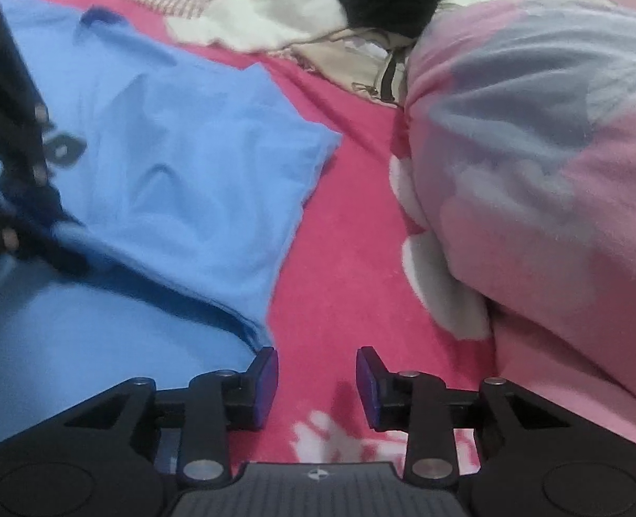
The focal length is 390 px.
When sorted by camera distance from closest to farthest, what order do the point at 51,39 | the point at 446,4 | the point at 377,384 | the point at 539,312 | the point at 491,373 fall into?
1. the point at 377,384
2. the point at 539,312
3. the point at 491,373
4. the point at 51,39
5. the point at 446,4

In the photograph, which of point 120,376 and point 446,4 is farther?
point 446,4

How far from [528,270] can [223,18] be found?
440mm

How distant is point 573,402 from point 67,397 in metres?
0.206

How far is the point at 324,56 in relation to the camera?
420 mm

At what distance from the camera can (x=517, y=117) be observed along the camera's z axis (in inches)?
7.12

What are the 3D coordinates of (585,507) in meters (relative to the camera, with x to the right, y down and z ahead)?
(0.038, 0.035, 0.038)

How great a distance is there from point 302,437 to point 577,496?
13.6cm

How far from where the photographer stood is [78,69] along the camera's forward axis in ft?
0.892

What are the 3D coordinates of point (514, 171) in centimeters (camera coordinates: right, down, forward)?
(9.9, -4.4, 17.7)

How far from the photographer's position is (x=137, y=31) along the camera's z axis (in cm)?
32.9

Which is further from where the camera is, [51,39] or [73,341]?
[51,39]

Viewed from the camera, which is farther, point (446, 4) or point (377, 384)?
point (446, 4)

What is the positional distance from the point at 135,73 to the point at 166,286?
0.772ft

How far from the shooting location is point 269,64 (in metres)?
0.397

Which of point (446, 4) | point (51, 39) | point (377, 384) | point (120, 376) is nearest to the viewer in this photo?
point (377, 384)

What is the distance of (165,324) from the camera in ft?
0.528

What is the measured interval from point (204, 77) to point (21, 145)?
213 millimetres

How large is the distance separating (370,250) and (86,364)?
187 mm

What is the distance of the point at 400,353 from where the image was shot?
21.4 cm

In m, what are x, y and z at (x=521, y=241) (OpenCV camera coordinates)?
(0.098, -0.008, 0.172)

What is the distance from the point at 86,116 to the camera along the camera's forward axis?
227mm

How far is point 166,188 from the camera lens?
0.674 feet
